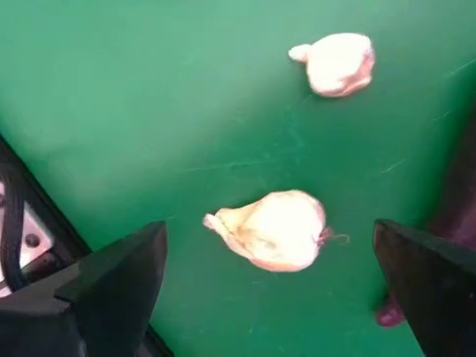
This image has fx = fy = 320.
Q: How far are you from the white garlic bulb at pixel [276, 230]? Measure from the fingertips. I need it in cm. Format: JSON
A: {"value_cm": 4.8}
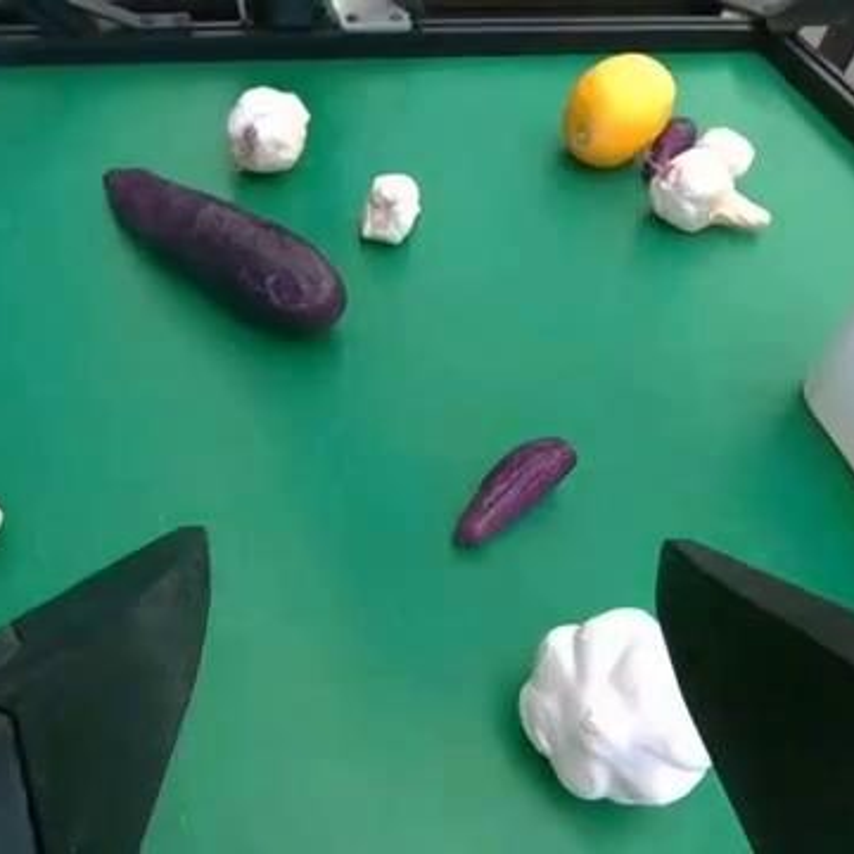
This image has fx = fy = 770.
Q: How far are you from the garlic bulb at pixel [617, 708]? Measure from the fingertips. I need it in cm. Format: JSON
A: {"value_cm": 13.5}
